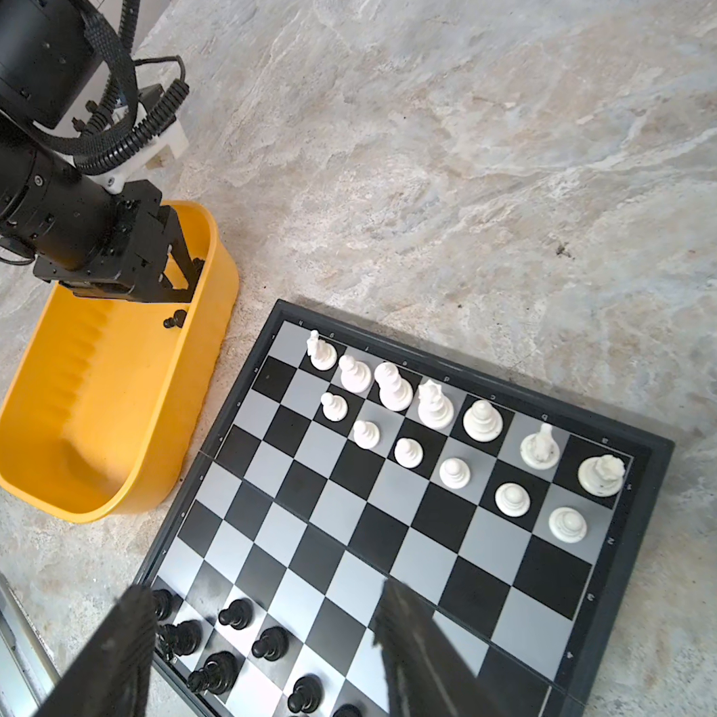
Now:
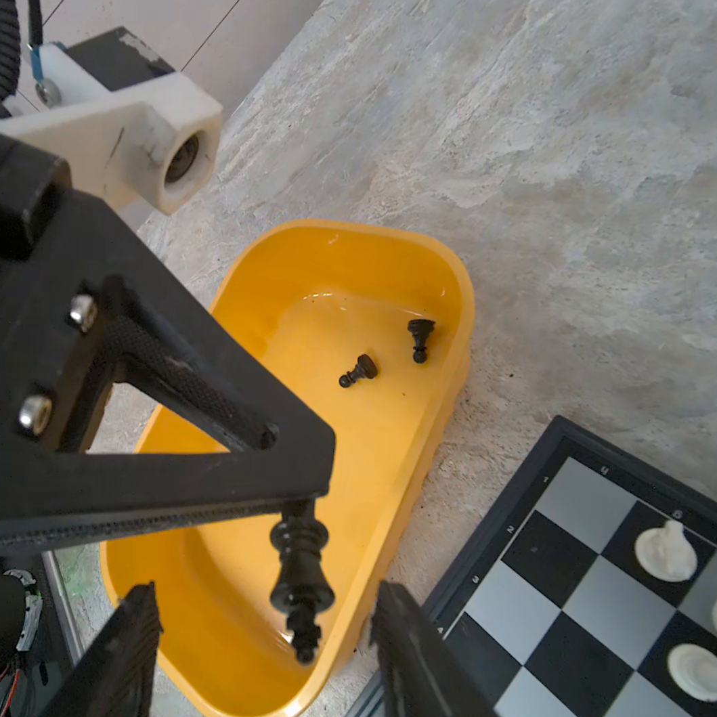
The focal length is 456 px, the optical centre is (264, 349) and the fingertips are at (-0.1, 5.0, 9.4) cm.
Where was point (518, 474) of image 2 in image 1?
[258, 338]
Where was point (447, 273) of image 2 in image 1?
[207, 223]
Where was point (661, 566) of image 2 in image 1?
[322, 363]
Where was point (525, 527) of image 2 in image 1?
[263, 366]
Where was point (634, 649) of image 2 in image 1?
[311, 410]
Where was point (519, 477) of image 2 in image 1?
[259, 340]
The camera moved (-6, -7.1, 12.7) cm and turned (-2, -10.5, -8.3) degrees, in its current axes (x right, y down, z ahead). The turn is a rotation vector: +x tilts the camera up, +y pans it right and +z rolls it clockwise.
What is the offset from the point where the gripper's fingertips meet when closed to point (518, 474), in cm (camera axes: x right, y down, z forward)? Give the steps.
Match in image 1: (258, 338)
Lens distortion: small
Without the rotation = (258, 338) rotated by (2, 10.5, 8.3) degrees = (345, 327)
Parallax in x = 345 - 518 = -173 px
Pixels from centre = 345 - 264 = 81 px
Depth = (focal length * move right - pixels from centre * move ahead) / parallax = (456 * (-6) - 81 * 12.7) / (-173) = (-2736 - 1028.7) / (-173) = -3764.7 / (-173) = 21.8 cm
Right of the camera ~ 12.2 cm
Down from the camera ~ 5.6 cm
Offset = (right, down, depth) - fingertips = (12.2, 5.6, 21.8) - (-0.1, 5.0, 9.4) = (12.3, 0.6, 12.4) cm
If I closed now, would that point be between the fingertips? no
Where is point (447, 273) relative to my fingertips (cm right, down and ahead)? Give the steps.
Match in image 1: (207, 223)
Lens distortion: small
Without the rotation = (207, 223) rotated by (2, 10.5, 8.3) degrees = (311, 205)
Parallax in x = 311 - 447 = -136 px
Pixels from centre = 311 - 264 = 47 px
Depth = (focal length * move right - pixels from centre * move ahead) / parallax = (456 * (-6) - 47 * 12.7) / (-136) = (-2736 - 596.9) / (-136) = -3332.9 / (-136) = 24.5 cm
Right of the camera ~ 9.9 cm
Down from the camera ~ -3.8 cm
Offset = (right, down, depth) - fingertips = (9.9, -3.8, 24.5) - (-0.1, 5.0, 9.4) = (10.0, -8.8, 15.1) cm
If I closed now, would that point be between the fingertips? no
